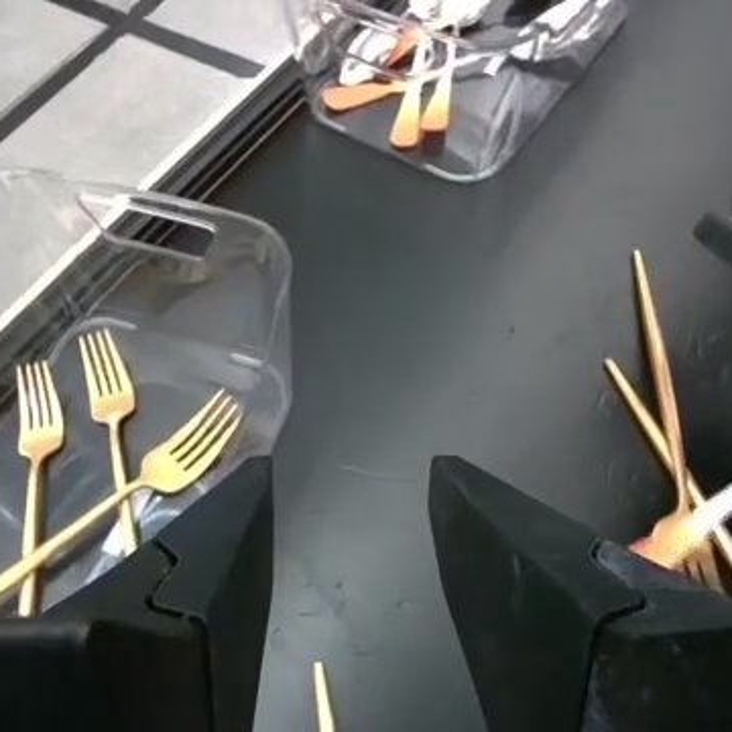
### How much more forward travel do the fingers need to be level with the fork bin at x=169, y=245?
32.6 cm

### How far sideways must you move the gripper to be aligned with the fork bin at x=169, y=245?
9.0 cm to the left

